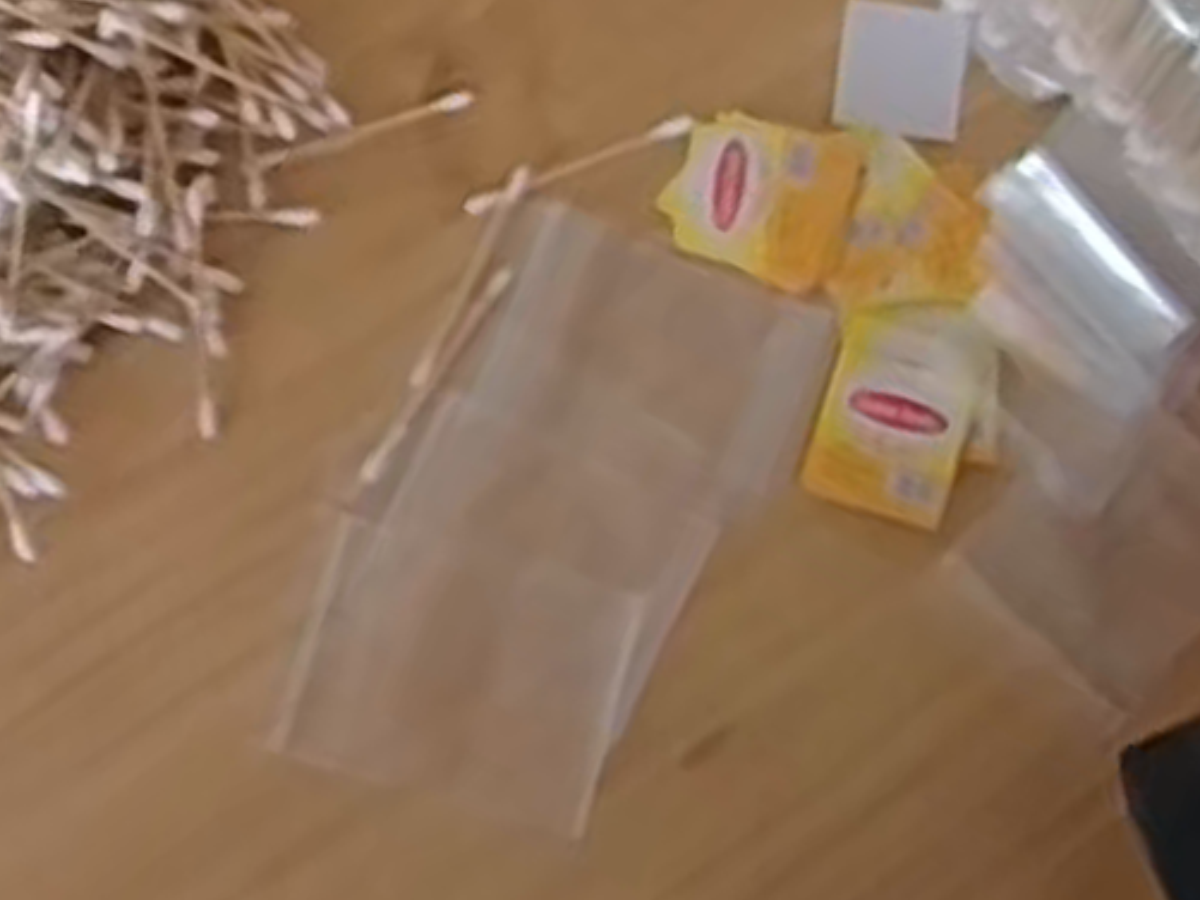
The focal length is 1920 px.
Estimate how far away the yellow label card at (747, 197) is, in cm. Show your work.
Edges: (663, 185), (847, 236)
Actual size ≈ 5.9 cm
Apparent size = √((847 - 663)² + (236 - 185)²) = 191 px
Distance = focal length × actual size / apparent size = 1920 × 5.9 / 191 = 59.3 cm
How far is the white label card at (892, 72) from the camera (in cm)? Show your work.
Edges: (912, 4), (891, 137)
Actual size ≈ 4.3 cm
Apparent size = √((912 - 891)² + (137 - 4)²) = 135 px
Distance = focal length × actual size / apparent size = 1920 × 4.3 / 135 = 61.2 cm
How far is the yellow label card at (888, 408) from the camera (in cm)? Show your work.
Edges: (937, 310), (875, 522)
Actual size ≈ 6.6 cm
Apparent size = √((937 - 875)² + (522 - 310)²) = 221 px
Distance = focal length × actual size / apparent size = 1920 × 6.6 / 221 = 57.3 cm
